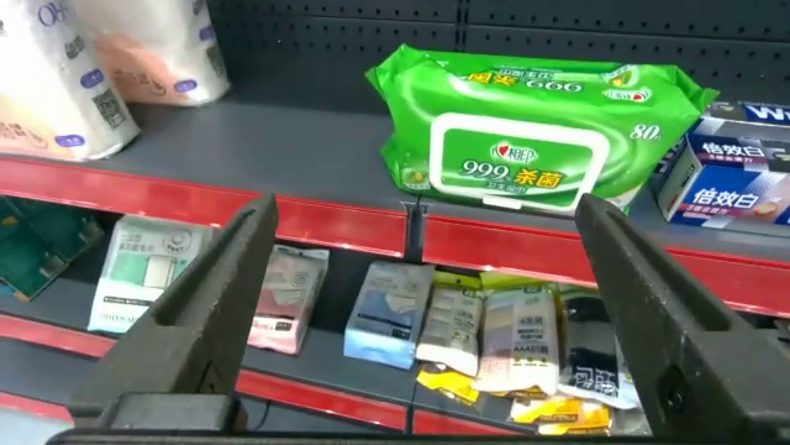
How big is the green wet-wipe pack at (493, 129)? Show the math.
Real size ≈ 18.0 cm
Edges: (394, 122), (673, 143)
Size in pixels = √((673 − 394)² + (143 − 122)²) = 280 px
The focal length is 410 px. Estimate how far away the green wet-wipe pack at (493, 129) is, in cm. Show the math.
Depth = focal length × real size / size in pixels = 410 × 18.0 / 280 = 26.4 cm
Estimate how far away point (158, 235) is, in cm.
73.8
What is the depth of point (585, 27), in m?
0.47
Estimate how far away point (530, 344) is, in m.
0.60
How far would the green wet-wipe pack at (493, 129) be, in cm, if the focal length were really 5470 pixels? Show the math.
Depth = focal length × real size / size in pixels = 5470 × 18.0 / 280 = 351.6 cm
